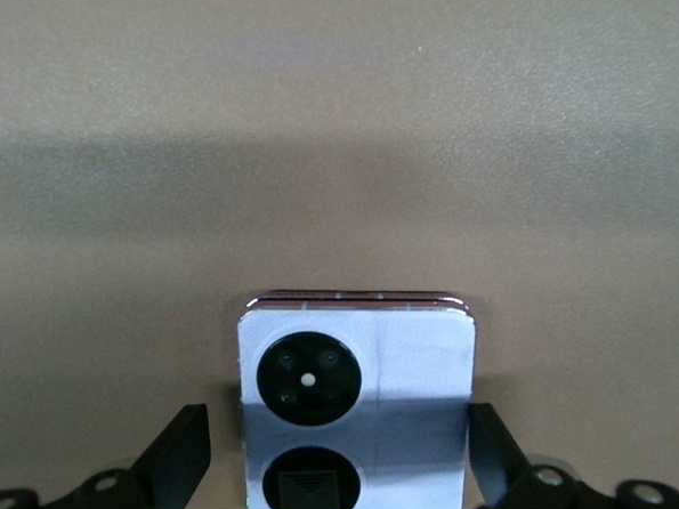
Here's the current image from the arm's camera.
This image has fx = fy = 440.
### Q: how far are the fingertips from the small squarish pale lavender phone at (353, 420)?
Roughly 28 millimetres

